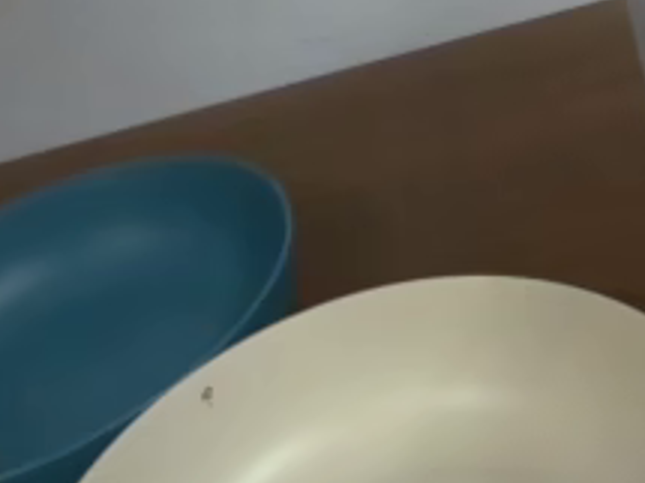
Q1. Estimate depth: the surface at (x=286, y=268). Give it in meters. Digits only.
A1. 0.395

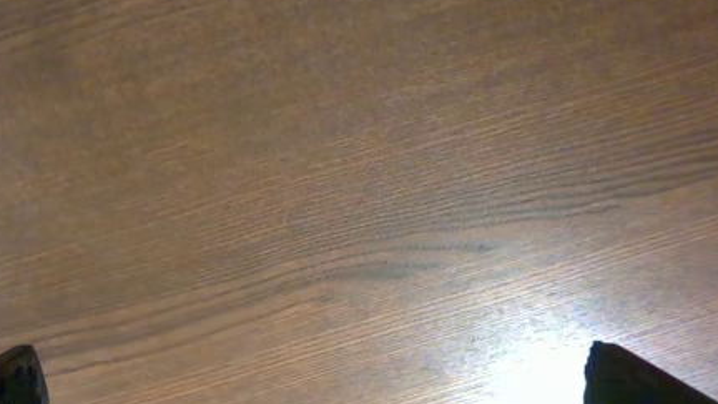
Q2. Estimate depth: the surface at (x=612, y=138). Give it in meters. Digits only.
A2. 0.316

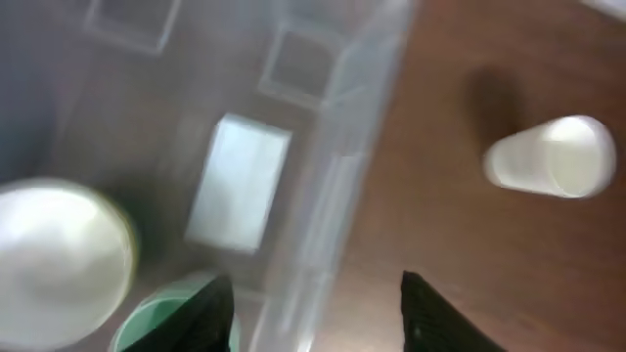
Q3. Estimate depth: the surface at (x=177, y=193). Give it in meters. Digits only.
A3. 0.309

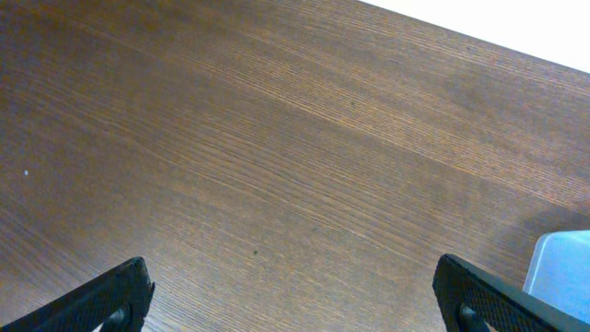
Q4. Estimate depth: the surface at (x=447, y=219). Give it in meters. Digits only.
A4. 0.299

